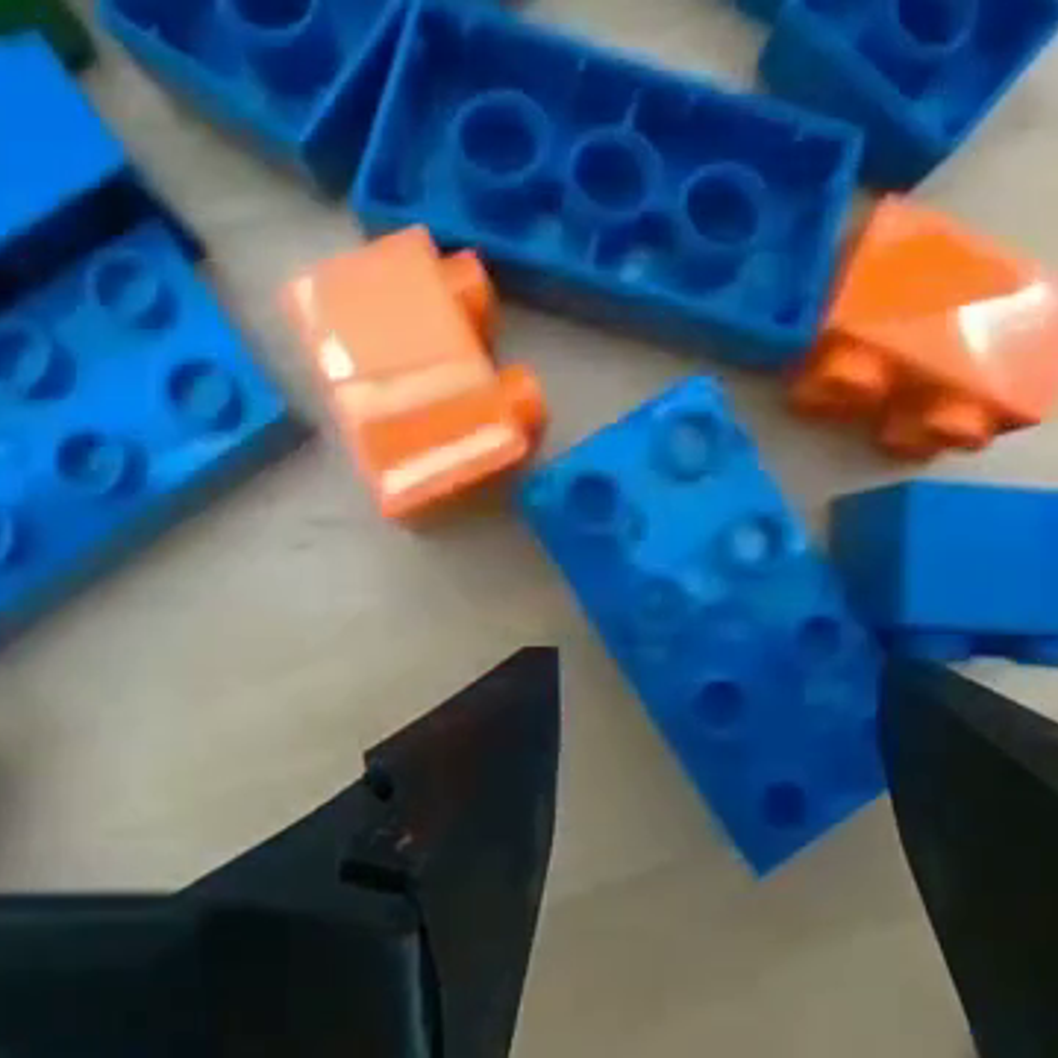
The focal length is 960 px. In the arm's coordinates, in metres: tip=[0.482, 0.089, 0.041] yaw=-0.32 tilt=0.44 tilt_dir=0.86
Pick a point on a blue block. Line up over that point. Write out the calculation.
Blue block: at (659, 515)
Going straight down, the gripper lands at: (673, 687)
Error right in the image ~ -0.002 m
Error up in the image ~ 0.024 m
Image right, in the arm's axes = (cos(yaw), sin(yaw)) = (cos(-0.32), sin(-0.32)) = (0.949, -0.315)
Image up, in the arm's axes = (-sin(yaw), cos(yaw)) = (0.315, 0.949)
Move = error right * image right + error up * image up = -0.002 * (0.949, -0.315) + 0.024 * (0.315, 0.949) = (0.006, 0.023) m
Target = tip + move = (0.482, 0.089) + (0.006, 0.023) = (0.488, 0.112) m
Distance to move = sqrt(0.006**2 + 0.023**2) = 0.024 m
Lined up already (within 0.02 m)? 0.024 >= 0.02, so no
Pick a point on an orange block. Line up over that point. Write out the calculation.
Orange block: at (953, 333)
Going straight down, the gripper lands at: (673, 687)
Error right in the image ~ 0.036 m
Error up in the image ~ 0.047 m
Image right, in the arm's axes = (cos(yaw), sin(yaw)) = (cos(-0.32), sin(-0.32)) = (0.949, -0.315)
Image up, in the arm's axes = (-sin(yaw), cos(yaw)) = (0.315, 0.949)
Move = error right * image right + error up * image up = 0.036 * (0.949, -0.315) + 0.047 * (0.315, 0.949) = (0.049, 0.033) m
Target = tip + move = (0.482, 0.089) + (0.049, 0.033) = (0.531, 0.122) m
Distance to move = sqrt(0.049**2 + 0.033**2) = 0.059 m
Lined up already (within 0.02 m)? 0.059 >= 0.02, so no
